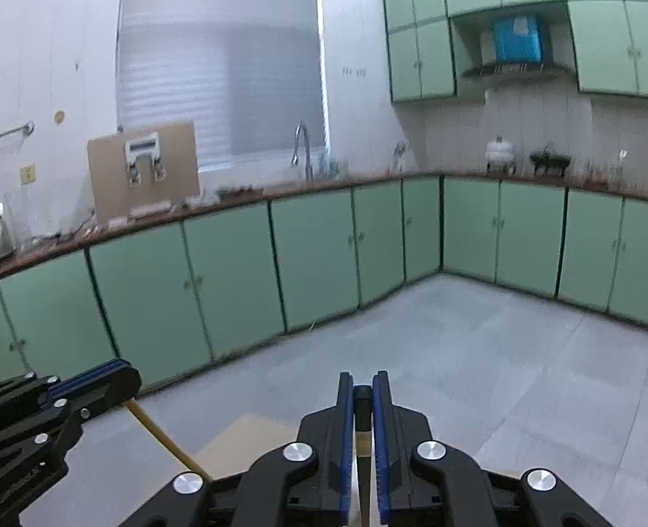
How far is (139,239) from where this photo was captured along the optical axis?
1.325m

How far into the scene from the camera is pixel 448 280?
2460mm

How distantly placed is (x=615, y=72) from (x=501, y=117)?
3.721 feet

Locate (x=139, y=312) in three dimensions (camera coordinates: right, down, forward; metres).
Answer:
(-0.791, 0.192, 1.370)

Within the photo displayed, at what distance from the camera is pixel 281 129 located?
220.6 cm

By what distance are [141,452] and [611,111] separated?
3197 millimetres

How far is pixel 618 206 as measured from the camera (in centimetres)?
142.3

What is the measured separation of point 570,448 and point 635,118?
83.33 inches

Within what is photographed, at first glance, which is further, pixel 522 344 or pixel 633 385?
pixel 522 344

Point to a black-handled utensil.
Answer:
[363, 476]

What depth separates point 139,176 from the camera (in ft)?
4.784

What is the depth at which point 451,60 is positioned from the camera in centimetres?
214.5

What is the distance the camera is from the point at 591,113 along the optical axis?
1.777m

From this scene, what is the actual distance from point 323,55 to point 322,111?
43.8 centimetres

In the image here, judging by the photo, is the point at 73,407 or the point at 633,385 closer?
the point at 73,407

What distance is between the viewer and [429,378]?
140.0cm

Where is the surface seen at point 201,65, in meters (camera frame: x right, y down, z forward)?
(-0.754, -1.183, 1.803)

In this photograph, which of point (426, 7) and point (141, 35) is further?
point (426, 7)
